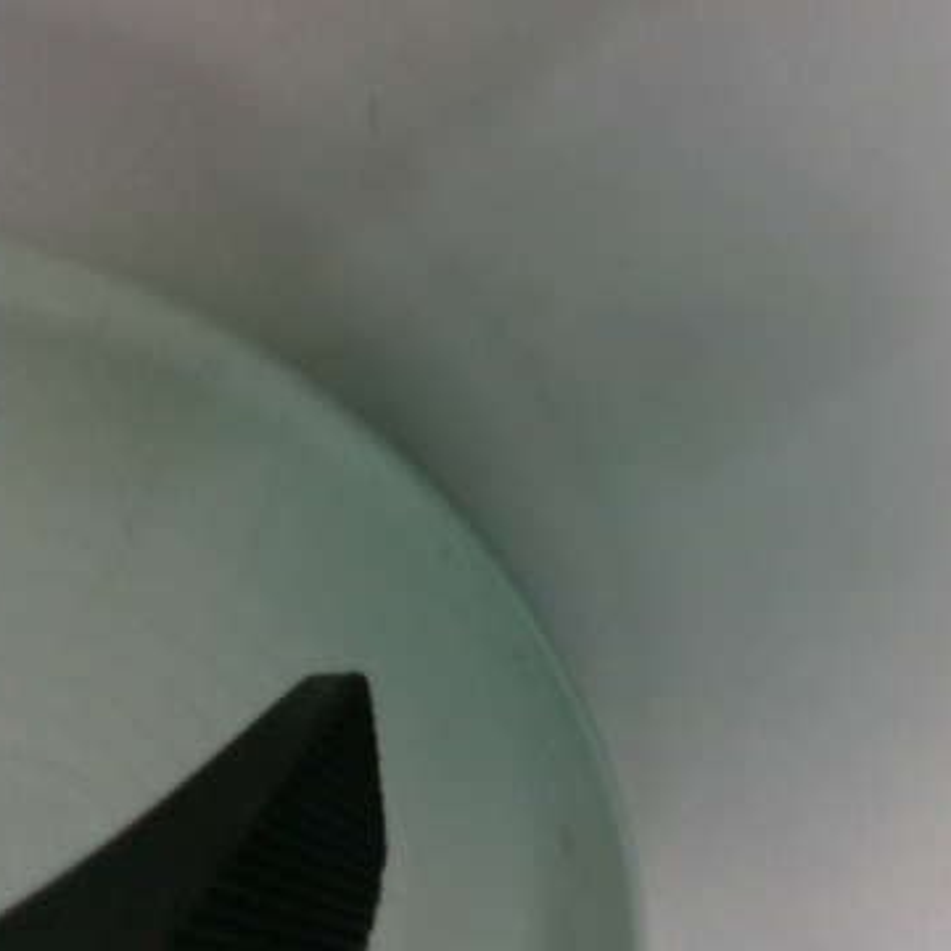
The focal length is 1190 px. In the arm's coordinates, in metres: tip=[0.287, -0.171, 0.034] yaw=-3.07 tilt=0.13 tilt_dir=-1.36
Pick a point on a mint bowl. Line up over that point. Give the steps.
Mint bowl: at (85, 635)
Where the gripper would land: (686, 616)
Gap right in the image ≈ -0.091 m
Gap up in the image ≈ -0.005 m
Image right, in the arm's axes = (cos(yaw), sin(yaw)) = (cos(-3.07), sin(-3.07)) = (-0.997, -0.072)
Image up, in the arm's axes = (-sin(yaw), cos(yaw)) = (0.072, -0.997)
Move = gap right × image right + gap up × image up = -0.091 × (-0.997, -0.072) + (-0.005) × (0.072, -0.997) = (0.090, 0.012) m
Target = tip + move = (0.287, -0.171) + (0.090, 0.012) = (0.377, -0.159) m
Length of the move = √(0.090² + 0.012²) = 0.091 m
Lined up to begin with (within 0.02 m)? 0.091 ≥ 0.02, so no
